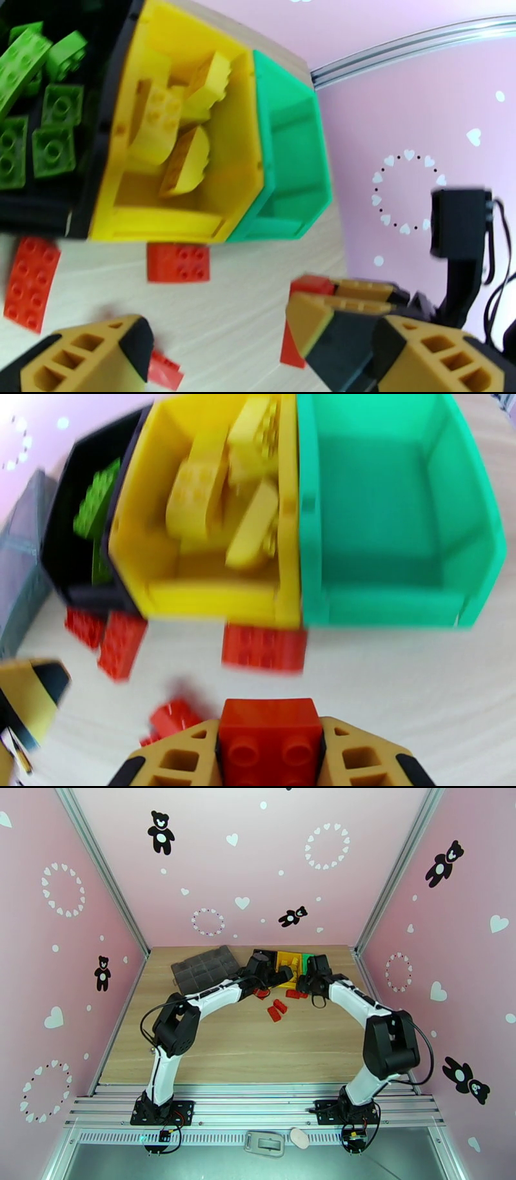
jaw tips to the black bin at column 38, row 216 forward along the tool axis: 40 mm
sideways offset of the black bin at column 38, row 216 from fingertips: 130 mm left
